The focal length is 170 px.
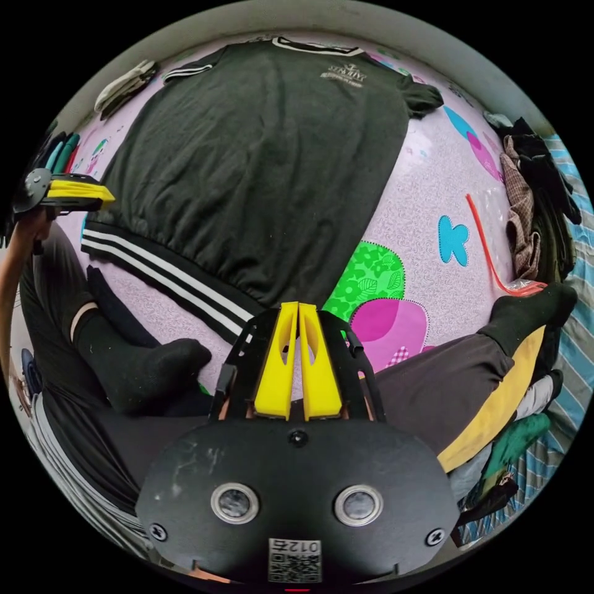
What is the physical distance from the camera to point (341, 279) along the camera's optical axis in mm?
232

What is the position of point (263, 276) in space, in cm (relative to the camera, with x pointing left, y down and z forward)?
(4.0, -3.4, 22.4)

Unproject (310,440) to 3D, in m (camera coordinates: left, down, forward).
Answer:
(-0.005, 0.042, 0.043)

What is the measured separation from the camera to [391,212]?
0.720ft

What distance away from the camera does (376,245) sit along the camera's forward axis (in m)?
0.23

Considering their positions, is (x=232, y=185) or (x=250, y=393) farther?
(x=232, y=185)

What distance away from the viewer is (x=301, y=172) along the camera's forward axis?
0.662ft

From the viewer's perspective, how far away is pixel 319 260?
0.741 ft

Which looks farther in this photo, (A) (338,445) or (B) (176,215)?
(B) (176,215)

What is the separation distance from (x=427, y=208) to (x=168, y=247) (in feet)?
1.37

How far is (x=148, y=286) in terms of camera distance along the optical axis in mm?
225

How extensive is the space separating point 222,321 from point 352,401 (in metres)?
0.21

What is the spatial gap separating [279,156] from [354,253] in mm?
176

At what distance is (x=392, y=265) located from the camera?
231 mm

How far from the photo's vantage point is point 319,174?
20.4cm

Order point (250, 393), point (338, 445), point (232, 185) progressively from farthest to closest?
point (232, 185)
point (250, 393)
point (338, 445)

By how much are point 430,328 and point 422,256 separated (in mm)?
125

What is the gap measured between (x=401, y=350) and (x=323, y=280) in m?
0.18

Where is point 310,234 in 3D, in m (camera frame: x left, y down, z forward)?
(-0.021, -0.090, 0.219)

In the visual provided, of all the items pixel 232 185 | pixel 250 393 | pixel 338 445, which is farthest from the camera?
pixel 232 185

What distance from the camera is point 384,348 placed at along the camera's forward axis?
0.25 m

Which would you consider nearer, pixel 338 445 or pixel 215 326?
pixel 338 445

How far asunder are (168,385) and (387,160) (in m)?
0.45
